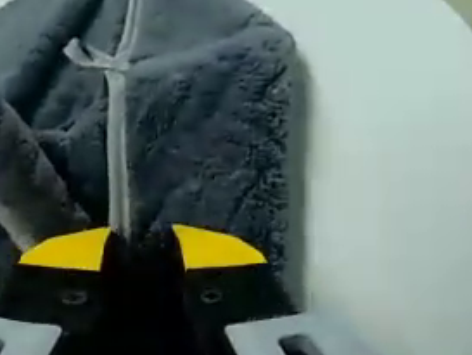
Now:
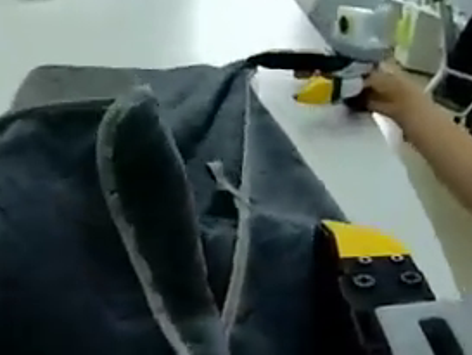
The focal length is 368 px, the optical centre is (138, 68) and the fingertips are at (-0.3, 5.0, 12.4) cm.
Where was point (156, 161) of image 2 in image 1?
out of view
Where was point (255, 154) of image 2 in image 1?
out of view
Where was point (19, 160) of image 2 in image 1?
out of view
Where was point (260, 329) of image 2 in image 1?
[176, 217]
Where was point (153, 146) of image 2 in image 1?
out of view
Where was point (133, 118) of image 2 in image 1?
out of view
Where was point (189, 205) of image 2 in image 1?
[5, 121]
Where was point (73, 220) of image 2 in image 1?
out of view
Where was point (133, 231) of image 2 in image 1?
out of view
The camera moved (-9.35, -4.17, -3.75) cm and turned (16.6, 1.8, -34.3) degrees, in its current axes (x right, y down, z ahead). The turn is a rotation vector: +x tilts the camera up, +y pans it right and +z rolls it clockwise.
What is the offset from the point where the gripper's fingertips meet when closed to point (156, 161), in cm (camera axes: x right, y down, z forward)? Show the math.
In image 1: out of view, so can't triangulate
Depth by eye: about 16.8 cm
Right of the camera = (x - centre x) * depth / focal length = (156 - 138) * 16.8 / 368 = 0.8 cm
Down from the camera = (y - centre y) * depth / focal length = (161 - 68) * 16.8 / 368 = 4.2 cm
Offset = (right, down, depth) - fingertips = (0.8, 4.2, 16.8) - (-0.3, 5.0, 12.4) = (1.1, -0.8, 4.4) cm
Between the fingers? no
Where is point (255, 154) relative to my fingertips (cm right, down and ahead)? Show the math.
In image 1: out of view, so can't triangulate
Depth by eye: about 28.6 cm
Right of the camera: about 9.6 cm
Down from the camera: about 7.1 cm
Offset = (right, down, depth) - fingertips = (9.6, 7.1, 28.6) - (-0.3, 5.0, 12.4) = (9.9, 2.1, 16.2) cm
Between the fingers? no
